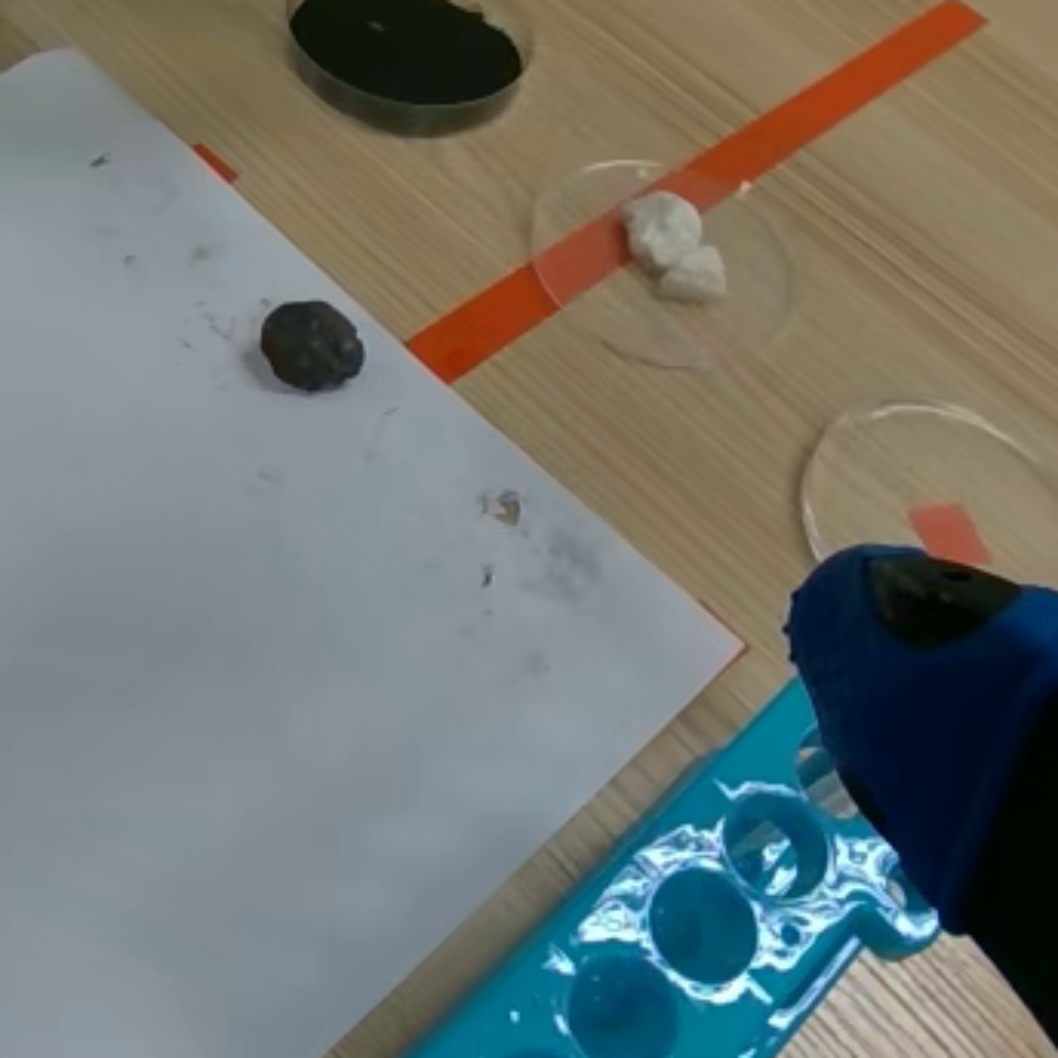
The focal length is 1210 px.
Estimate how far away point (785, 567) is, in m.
0.349
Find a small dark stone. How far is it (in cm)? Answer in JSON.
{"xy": [315, 349], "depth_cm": 34.4}
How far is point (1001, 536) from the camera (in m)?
0.367
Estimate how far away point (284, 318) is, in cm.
34.8
